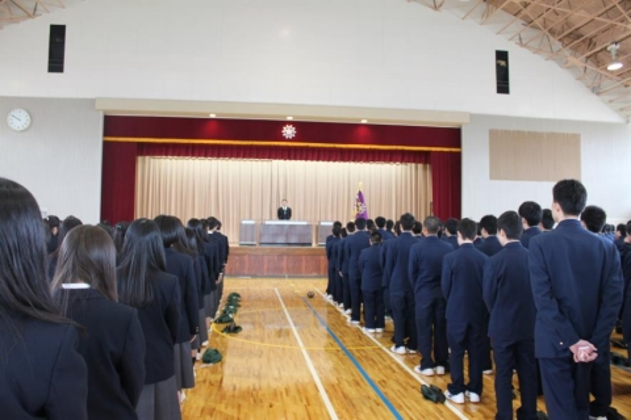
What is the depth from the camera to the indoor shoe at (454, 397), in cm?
415.2
